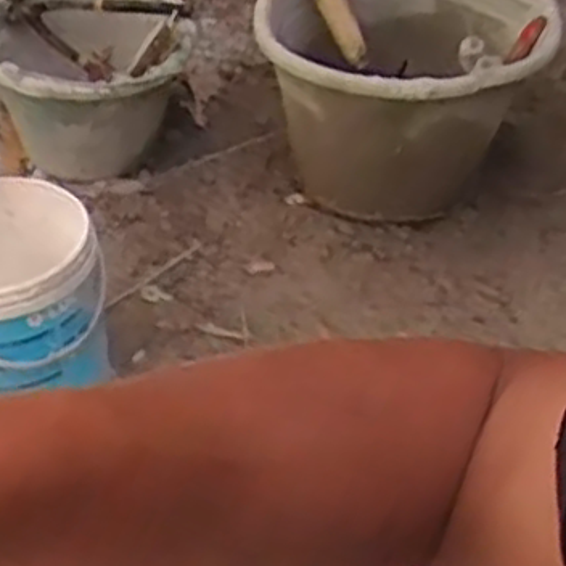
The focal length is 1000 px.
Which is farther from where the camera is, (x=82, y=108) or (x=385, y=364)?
(x=82, y=108)

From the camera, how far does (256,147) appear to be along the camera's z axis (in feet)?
3.976

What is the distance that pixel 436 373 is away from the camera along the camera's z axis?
13.48 inches

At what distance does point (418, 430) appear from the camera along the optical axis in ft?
1.085

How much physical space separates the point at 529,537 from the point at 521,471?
0.068 feet

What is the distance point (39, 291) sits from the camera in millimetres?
822

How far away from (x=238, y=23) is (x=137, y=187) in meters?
0.408

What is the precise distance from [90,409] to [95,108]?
0.886 meters

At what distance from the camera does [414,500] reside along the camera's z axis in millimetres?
338

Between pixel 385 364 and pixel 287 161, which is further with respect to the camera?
pixel 287 161

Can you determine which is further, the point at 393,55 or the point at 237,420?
the point at 393,55

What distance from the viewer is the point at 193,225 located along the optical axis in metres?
1.133

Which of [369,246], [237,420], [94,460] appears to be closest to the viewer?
[94,460]

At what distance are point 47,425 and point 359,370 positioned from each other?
0.129m

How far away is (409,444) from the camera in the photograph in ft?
1.084

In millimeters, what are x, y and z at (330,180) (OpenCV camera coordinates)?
(50, -109, 1099)

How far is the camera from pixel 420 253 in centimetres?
105.4

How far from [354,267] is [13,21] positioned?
523mm

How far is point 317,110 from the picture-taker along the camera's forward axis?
40.01 inches

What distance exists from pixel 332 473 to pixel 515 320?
0.700 metres

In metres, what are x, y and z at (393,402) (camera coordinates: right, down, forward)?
(0.035, 0.039, 0.325)

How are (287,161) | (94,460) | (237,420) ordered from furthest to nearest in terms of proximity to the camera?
(287,161), (237,420), (94,460)

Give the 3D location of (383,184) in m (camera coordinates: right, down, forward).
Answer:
(0.105, -0.103, 1.077)
